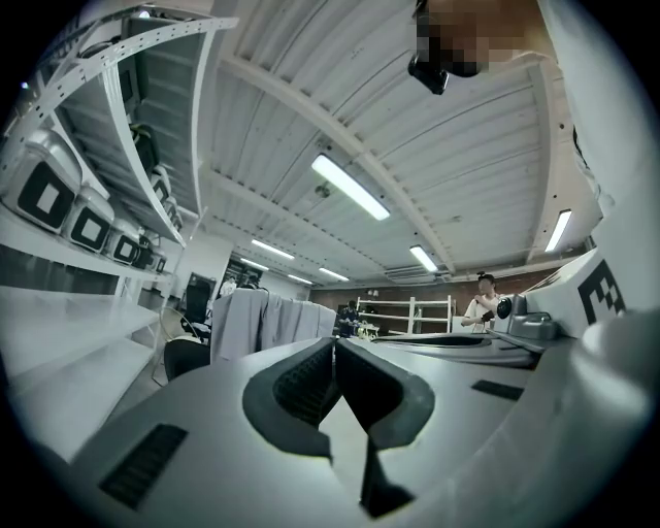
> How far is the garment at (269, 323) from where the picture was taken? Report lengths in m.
0.27 meters
